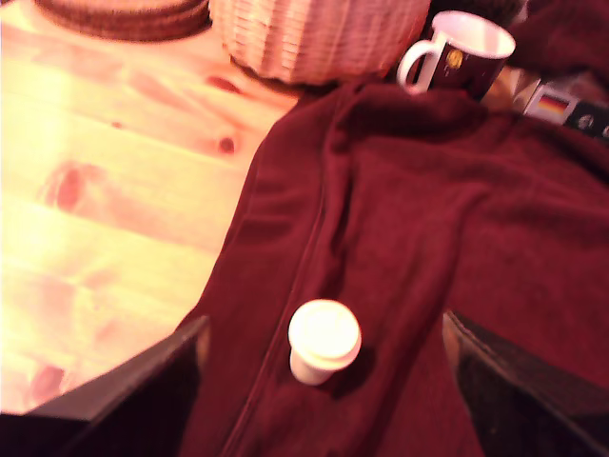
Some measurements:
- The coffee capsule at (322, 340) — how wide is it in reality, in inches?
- ~1.4 inches
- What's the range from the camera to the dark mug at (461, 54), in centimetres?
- ~40.1 centimetres
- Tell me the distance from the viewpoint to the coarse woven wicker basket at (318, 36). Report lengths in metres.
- ~0.386 metres
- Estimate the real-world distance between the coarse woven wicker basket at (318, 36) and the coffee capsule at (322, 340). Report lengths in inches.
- ~11.3 inches
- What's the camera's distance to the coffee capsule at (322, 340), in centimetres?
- ~21.3 centimetres
